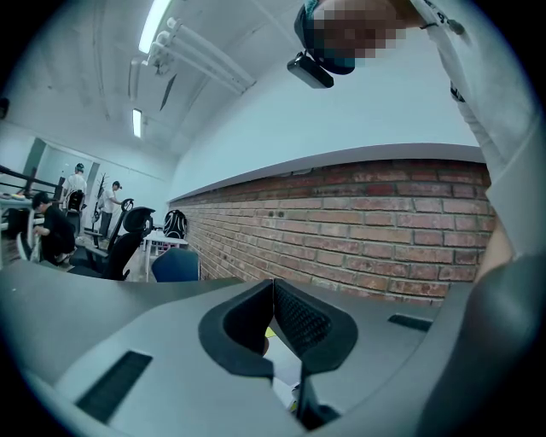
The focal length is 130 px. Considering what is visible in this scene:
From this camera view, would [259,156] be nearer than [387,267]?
No

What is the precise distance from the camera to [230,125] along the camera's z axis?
120.4 cm

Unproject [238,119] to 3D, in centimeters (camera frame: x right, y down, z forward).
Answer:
(-34.6, -99.2, 112.4)

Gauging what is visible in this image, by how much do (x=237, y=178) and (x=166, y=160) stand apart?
4.33 metres

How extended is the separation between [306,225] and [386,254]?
0.35 metres

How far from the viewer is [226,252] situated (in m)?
0.95

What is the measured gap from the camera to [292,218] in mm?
655

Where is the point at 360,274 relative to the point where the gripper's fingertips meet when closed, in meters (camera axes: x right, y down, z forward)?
(0.324, 0.165, 0.297)

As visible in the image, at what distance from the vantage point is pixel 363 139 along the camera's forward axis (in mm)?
375

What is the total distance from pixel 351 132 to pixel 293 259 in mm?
605

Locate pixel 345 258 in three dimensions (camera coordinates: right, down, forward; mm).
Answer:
(288, 166, 458)

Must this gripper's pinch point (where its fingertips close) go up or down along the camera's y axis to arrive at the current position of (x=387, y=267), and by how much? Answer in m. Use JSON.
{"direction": "down", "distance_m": 0.130}

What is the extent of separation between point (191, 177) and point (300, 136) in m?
1.76

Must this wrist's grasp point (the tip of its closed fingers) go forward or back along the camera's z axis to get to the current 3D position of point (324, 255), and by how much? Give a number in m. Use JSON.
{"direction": "forward", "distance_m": 0.401}

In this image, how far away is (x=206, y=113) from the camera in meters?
2.00

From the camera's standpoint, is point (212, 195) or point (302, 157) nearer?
point (302, 157)

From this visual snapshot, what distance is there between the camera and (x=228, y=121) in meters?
1.31

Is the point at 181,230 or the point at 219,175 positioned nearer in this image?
the point at 219,175

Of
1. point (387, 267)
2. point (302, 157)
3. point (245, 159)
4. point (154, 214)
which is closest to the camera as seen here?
point (387, 267)

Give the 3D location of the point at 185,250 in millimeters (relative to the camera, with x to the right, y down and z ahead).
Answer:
(-737, 291, 962)

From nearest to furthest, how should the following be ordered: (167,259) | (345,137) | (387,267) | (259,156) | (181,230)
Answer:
1. (387,267)
2. (345,137)
3. (259,156)
4. (167,259)
5. (181,230)

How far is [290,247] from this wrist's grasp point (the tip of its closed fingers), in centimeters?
52.6

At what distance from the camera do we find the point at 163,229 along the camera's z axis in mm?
1570

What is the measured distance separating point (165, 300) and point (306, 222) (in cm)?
68.7

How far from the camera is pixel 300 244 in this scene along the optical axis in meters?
0.59

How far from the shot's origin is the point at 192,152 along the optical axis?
88.43 inches

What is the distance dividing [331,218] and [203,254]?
1245mm
